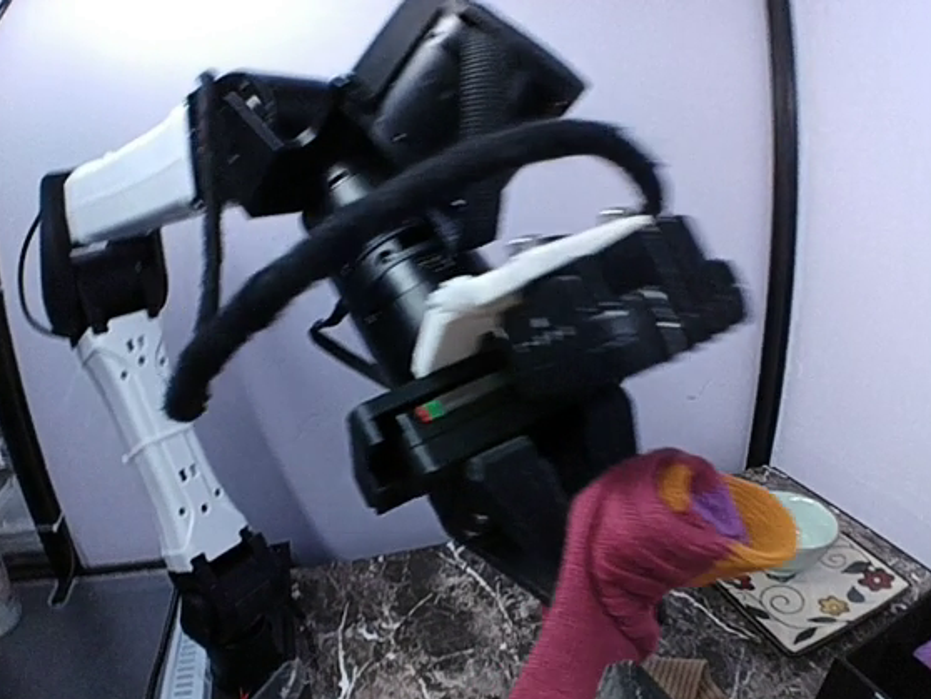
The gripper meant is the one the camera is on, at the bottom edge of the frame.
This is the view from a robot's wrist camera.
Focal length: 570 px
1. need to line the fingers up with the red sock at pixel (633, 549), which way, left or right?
right
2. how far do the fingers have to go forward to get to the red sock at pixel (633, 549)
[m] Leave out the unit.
0.041
